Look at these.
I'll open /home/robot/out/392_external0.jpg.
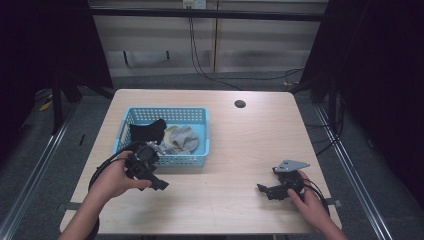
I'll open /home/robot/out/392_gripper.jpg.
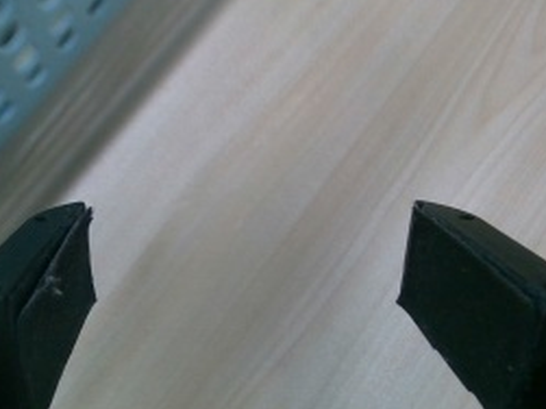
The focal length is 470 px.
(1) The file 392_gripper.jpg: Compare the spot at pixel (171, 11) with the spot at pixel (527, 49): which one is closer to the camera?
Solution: The spot at pixel (171, 11), by the look of it.
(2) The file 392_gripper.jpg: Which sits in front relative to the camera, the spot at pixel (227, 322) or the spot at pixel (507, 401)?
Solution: I'd say the spot at pixel (507, 401).
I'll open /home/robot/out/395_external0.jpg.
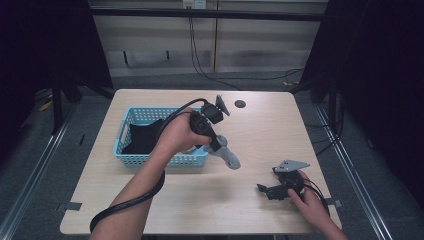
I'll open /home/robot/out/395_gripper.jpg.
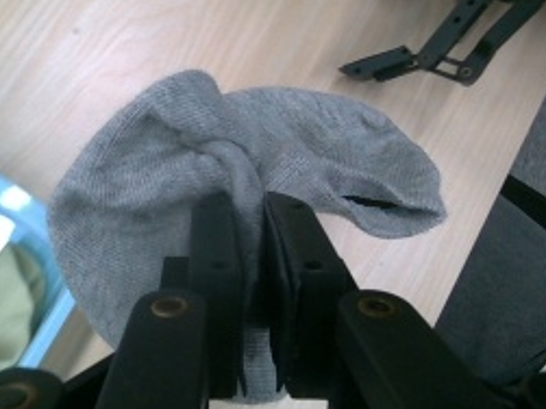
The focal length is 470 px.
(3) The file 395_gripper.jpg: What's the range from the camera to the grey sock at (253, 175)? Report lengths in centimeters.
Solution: Depth: 12.1 centimeters.
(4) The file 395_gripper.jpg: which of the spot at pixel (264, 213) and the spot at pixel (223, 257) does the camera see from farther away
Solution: the spot at pixel (264, 213)
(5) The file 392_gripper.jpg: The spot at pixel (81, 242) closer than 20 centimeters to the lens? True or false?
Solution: true
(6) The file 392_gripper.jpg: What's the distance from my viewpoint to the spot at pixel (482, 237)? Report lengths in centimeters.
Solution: It's roughly 8.7 centimeters from the lens.
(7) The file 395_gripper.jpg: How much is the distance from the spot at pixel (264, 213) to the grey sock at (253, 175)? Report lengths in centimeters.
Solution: 1.4 centimeters or so.
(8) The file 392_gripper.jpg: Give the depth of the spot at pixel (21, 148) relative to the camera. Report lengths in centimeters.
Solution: Approximately 15.5 centimeters.
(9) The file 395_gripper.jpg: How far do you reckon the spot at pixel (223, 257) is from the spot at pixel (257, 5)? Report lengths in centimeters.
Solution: ~24.6 centimeters
